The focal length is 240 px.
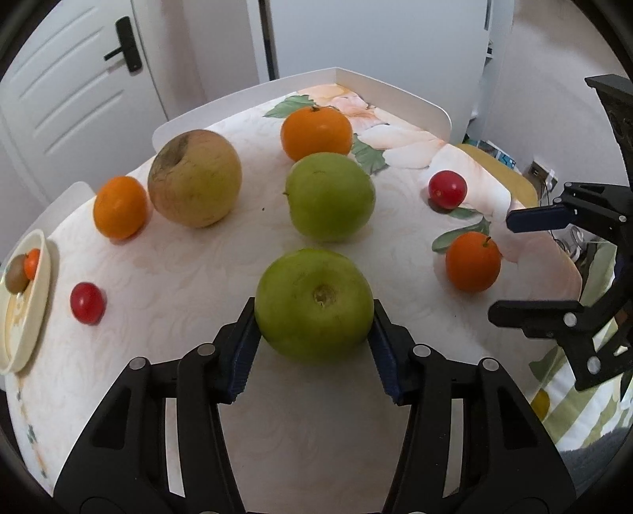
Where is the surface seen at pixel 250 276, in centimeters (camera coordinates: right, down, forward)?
(-4.0, 2.1, 14.5)

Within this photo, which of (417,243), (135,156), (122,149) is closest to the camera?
(417,243)

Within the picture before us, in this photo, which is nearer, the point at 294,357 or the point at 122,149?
the point at 294,357

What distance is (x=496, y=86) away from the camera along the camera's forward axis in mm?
712

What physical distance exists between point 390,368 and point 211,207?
13.4 cm

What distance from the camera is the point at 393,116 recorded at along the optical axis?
250 mm

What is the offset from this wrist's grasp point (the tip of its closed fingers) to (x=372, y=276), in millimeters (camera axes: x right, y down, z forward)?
(34, -15, 10)

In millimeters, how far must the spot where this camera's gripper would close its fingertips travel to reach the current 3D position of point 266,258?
45

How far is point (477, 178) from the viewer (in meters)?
0.183

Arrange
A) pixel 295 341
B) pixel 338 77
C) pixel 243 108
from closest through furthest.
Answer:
pixel 295 341 → pixel 243 108 → pixel 338 77

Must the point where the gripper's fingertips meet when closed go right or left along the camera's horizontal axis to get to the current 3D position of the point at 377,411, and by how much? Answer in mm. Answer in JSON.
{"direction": "right", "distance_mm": 31}

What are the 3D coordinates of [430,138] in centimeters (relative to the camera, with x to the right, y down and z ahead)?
(11.9, -10.7, 21.7)

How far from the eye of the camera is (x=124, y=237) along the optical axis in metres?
0.160

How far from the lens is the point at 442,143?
0.686 feet

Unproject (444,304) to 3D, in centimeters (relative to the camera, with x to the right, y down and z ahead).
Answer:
(7.5, 3.7, 12.6)

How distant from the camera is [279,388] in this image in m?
0.106

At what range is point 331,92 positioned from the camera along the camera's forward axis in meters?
0.292

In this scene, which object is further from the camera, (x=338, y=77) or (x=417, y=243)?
(x=338, y=77)

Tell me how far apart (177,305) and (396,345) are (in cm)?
12.9

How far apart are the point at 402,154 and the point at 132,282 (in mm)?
256

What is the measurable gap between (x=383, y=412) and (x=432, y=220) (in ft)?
0.430

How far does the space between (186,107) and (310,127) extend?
3.422ft

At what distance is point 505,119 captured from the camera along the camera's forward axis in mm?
780

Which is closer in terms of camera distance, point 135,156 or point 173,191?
point 173,191

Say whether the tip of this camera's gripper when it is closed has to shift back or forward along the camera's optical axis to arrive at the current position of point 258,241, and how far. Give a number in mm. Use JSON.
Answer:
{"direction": "forward", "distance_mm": 30}

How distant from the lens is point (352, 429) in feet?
0.299

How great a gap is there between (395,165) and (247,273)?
152 mm
